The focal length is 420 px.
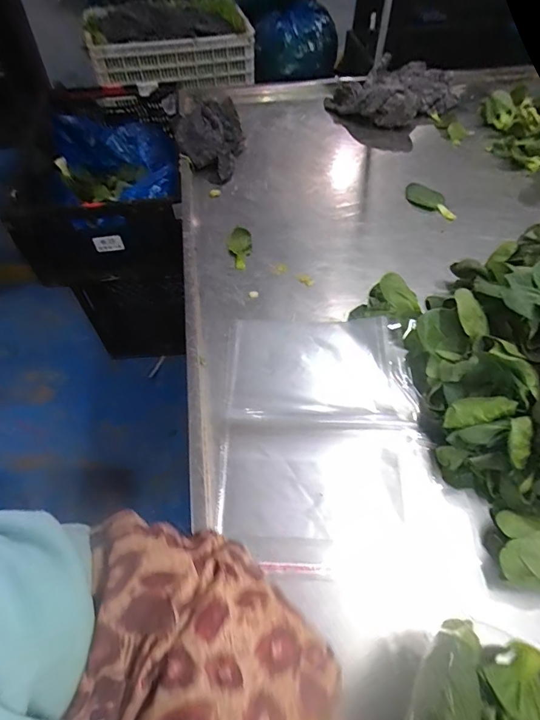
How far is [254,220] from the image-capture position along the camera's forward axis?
2.918 feet

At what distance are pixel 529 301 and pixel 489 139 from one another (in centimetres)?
68.2

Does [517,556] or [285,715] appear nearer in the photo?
[285,715]

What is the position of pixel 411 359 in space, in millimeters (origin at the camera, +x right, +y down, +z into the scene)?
(217, 0, 649)

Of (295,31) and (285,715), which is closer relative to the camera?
(285,715)

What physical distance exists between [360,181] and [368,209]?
0.319 ft

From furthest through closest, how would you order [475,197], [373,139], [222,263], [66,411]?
[66,411], [373,139], [475,197], [222,263]

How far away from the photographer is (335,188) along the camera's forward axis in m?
0.928

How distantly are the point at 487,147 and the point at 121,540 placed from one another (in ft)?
3.672

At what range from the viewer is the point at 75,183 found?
3.968 feet

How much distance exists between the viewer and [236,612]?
0.743 ft

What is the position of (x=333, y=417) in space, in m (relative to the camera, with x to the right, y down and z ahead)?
(0.089, 0.080, 0.595)

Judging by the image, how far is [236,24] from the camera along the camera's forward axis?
1.624 metres

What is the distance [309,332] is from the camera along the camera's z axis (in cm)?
69.2

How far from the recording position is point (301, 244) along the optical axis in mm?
817

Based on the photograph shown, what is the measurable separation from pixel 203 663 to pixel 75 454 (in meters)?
1.582

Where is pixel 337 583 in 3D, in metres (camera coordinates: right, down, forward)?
(0.076, 0.253, 0.482)

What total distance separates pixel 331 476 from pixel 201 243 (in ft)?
1.659

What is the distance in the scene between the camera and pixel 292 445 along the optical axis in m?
0.576

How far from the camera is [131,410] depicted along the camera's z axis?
162.8 cm

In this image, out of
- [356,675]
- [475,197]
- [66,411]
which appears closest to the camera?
[356,675]

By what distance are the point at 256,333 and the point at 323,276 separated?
0.173 metres

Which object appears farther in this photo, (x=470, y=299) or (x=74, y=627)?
(x=470, y=299)
